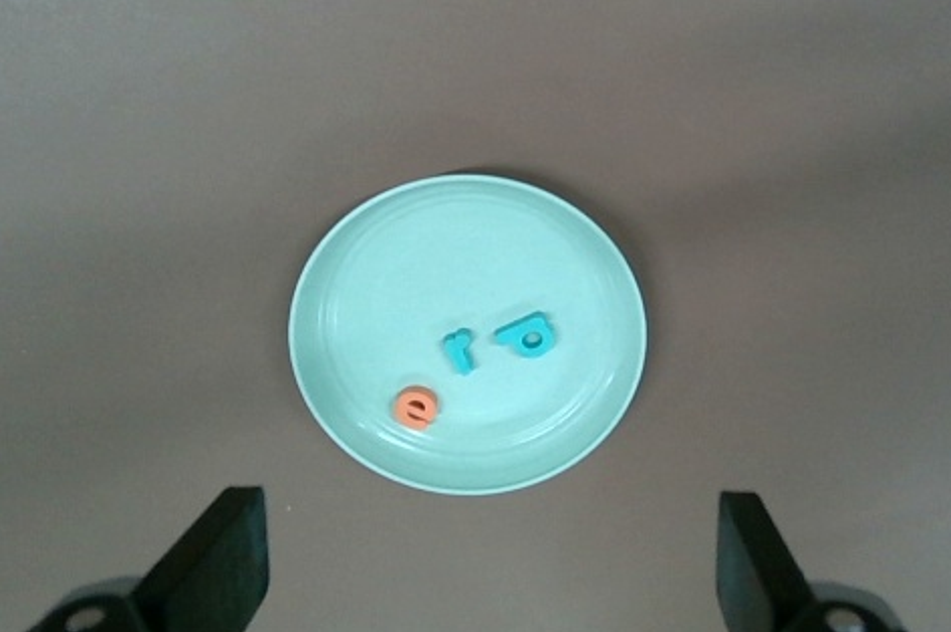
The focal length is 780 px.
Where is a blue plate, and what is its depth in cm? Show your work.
Location: (476, 292)
Opposite edges: (289, 335), (645, 335)
Apparent size = 645 − 289 = 356 px
Real size ≈ 19.9 cm
Distance = focal length × real size / apparent size = 780 × 19.9 / 356 = 43.6 cm
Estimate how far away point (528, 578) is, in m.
0.518
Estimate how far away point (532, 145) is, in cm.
42.5
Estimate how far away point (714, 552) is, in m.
0.518
